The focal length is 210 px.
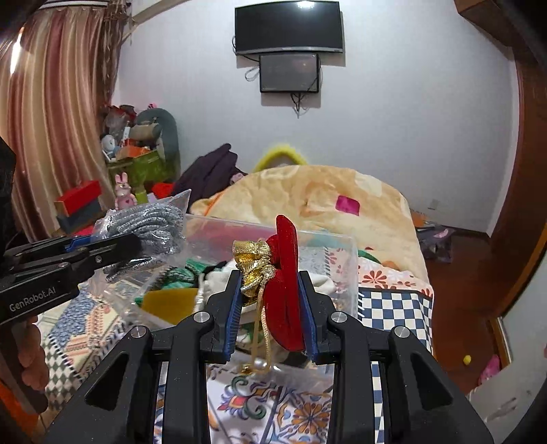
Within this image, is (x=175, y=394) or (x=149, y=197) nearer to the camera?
(x=175, y=394)

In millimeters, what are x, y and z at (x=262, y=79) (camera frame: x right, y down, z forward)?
(-30, -980, 1163)

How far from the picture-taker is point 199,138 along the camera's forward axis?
1.568 meters

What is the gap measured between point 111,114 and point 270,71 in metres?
1.475

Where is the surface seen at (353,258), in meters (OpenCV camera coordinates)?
(0.087, 0.032, 0.199)

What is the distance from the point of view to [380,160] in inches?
51.91

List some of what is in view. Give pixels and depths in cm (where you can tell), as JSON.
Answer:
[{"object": "bagged glove", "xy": [150, 222], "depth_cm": 14.2}, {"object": "TV", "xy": [289, 27]}]

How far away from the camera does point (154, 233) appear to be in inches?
5.59

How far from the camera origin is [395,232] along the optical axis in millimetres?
579

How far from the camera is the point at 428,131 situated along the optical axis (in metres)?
1.083

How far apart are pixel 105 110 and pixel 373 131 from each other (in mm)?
2303

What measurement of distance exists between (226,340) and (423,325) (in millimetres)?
249

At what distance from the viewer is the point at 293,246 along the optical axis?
0.395ft

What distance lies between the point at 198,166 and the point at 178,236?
861 millimetres

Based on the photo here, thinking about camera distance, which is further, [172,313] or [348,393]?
[172,313]

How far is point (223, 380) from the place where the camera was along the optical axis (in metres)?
0.163

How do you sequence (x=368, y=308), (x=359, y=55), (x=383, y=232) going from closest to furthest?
(x=368, y=308) → (x=383, y=232) → (x=359, y=55)

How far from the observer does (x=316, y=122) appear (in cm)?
131.4
